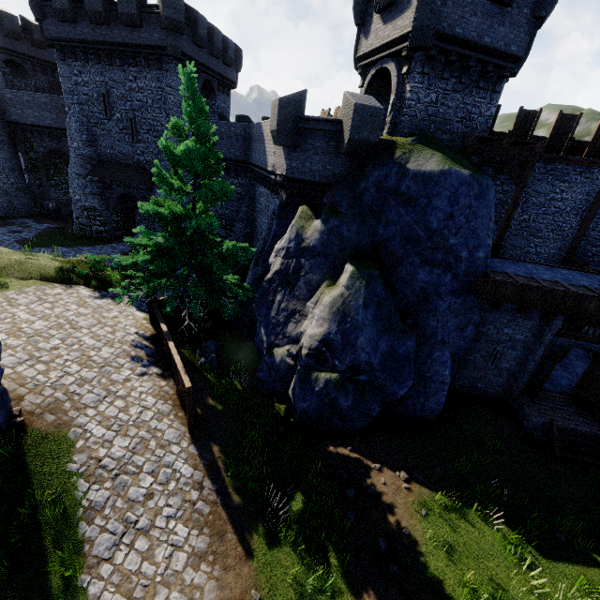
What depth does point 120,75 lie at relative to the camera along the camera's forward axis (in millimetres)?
22219

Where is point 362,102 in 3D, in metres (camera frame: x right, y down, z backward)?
(2.44, -7.71, -11.73)

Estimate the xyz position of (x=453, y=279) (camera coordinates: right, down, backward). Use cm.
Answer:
(615, -81, -1203)

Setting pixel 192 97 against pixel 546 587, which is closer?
pixel 546 587

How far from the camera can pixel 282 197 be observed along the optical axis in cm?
1529

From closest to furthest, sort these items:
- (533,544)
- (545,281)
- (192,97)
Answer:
(533,544)
(192,97)
(545,281)

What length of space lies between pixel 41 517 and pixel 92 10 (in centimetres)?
2872

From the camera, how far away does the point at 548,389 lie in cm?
1406

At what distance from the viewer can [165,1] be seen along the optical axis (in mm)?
19000

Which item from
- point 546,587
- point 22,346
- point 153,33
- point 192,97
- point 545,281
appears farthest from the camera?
point 153,33

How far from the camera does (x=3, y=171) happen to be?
28281 mm

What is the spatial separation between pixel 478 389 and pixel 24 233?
35.5 meters

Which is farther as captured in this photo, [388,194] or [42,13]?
[42,13]

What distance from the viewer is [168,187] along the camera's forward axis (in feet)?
37.1

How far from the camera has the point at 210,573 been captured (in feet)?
23.2

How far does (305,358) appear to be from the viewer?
39.2 ft

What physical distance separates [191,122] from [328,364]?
10480 millimetres

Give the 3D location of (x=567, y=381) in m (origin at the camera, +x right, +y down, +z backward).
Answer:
(13.25, 4.01, -14.85)

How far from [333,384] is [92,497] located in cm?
768

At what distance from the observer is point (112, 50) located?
21.3 meters

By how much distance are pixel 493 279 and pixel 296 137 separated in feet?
34.0

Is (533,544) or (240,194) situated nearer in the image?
(533,544)

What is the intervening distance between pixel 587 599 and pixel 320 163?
1642cm
